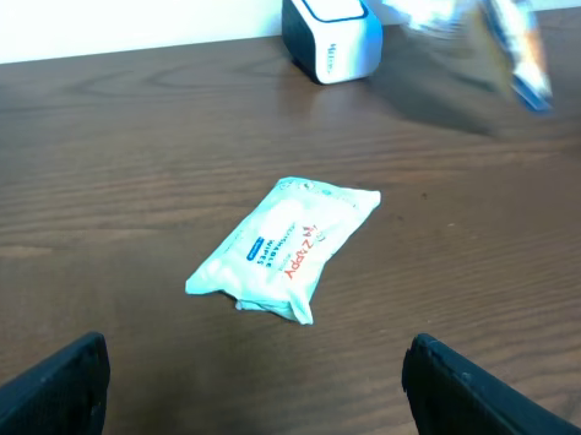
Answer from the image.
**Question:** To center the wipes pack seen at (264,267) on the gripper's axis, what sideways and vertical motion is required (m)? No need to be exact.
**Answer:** Right by 0.01 m / down by 0.06 m

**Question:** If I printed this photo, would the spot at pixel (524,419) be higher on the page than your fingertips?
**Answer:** No

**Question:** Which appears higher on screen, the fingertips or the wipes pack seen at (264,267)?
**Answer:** The wipes pack seen at (264,267)

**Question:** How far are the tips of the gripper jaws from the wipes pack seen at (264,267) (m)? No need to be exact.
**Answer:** About 0.15 m

